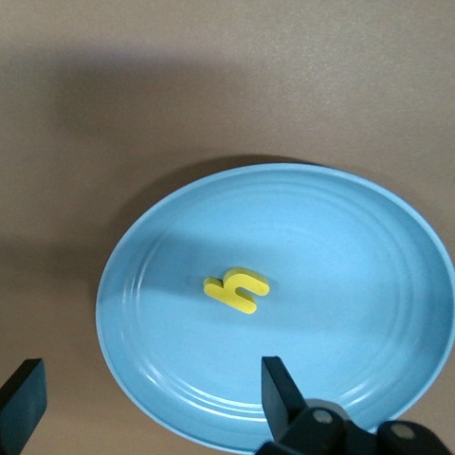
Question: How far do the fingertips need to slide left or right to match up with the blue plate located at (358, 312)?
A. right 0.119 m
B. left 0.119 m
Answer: A

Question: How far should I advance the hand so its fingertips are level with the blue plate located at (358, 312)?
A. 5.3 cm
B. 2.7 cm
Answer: A

